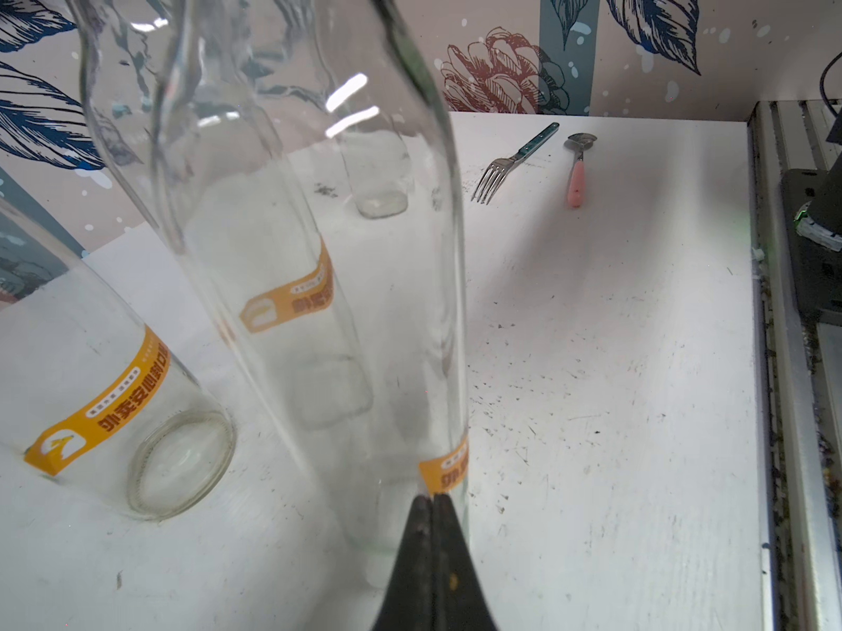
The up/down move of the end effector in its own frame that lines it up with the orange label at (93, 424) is 2.7 cm down.
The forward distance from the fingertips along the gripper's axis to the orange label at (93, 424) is 5.7 cm.
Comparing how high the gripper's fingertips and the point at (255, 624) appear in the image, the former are higher.
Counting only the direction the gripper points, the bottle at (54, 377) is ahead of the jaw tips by 5.5 cm.
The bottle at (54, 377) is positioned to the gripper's left.
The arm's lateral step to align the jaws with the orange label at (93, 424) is 15.0 cm to the left.
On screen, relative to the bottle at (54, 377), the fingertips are lower.
